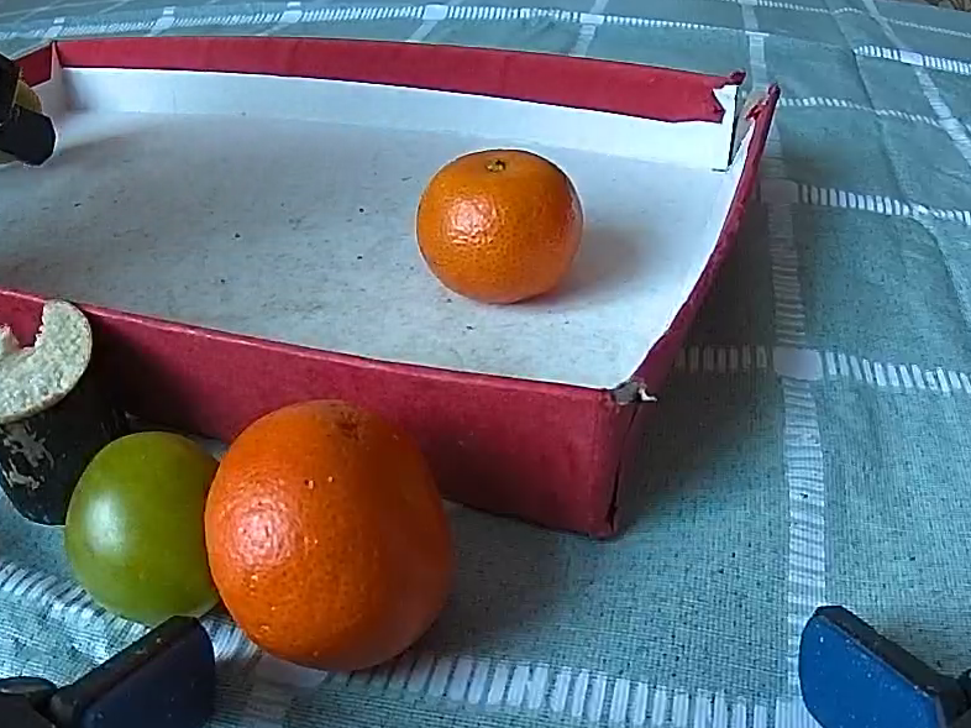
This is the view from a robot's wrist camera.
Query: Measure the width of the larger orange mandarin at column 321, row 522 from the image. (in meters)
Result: 0.038
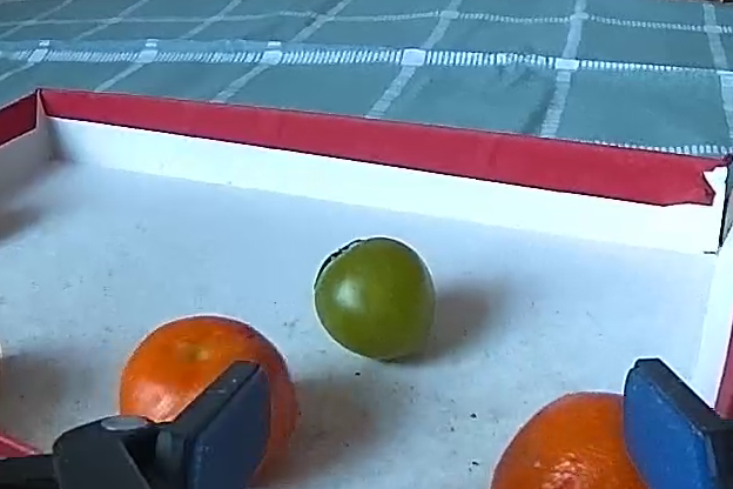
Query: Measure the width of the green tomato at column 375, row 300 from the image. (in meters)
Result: 0.034
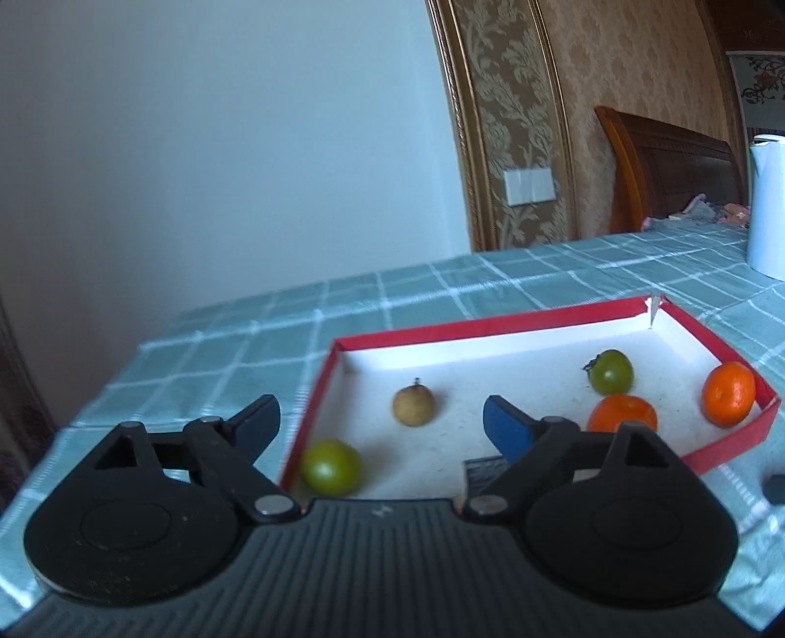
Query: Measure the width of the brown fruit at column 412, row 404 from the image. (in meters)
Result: 0.029
